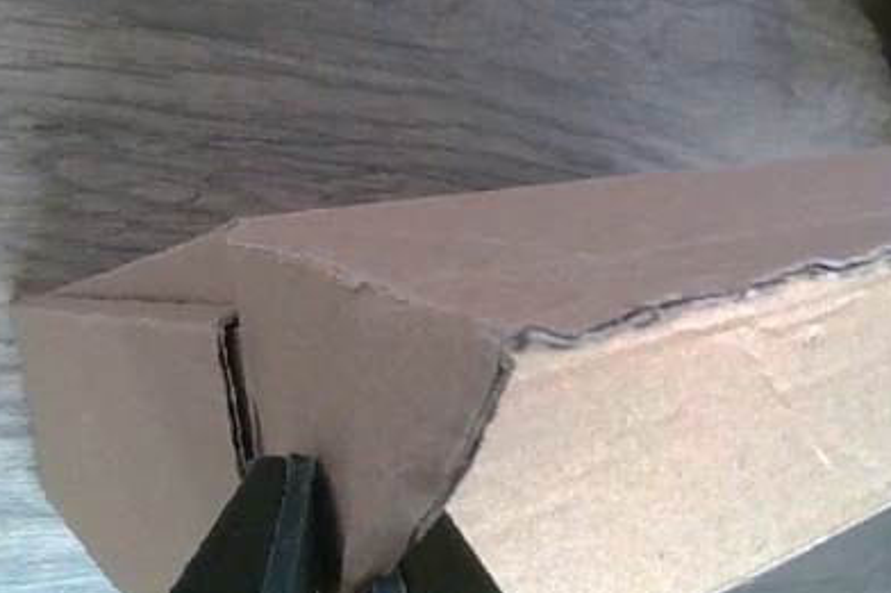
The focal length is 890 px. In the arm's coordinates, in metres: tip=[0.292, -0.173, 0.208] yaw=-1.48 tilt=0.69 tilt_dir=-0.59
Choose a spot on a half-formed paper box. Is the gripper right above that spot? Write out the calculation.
Half-formed paper box: at (653, 382)
Spot straight below the gripper: (179, 423)
Offset right in the picture ≈ 0.063 m
Offset up in the picture ≈ 0.006 m
Picture right, in the arm's axes = (cos(yaw), sin(yaw)) = (cos(-1.48), sin(-1.48)) = (0.091, -0.996)
Picture up, in the arm's axes = (-sin(yaw), cos(yaw)) = (0.996, 0.091)
Move = offset right * picture right + offset up * picture up = 0.063 * (0.091, -0.996) + 0.006 * (0.996, 0.091) = (0.012, -0.062) m
New position = tip + move = (0.292, -0.173) + (0.012, -0.062) = (0.304, -0.235) m
Length of the move = sqrt(0.012^2 + (-0.062)^2) = 0.063 m
Lined up (within 0.02 m)? 0.063 >= 0.02, so no
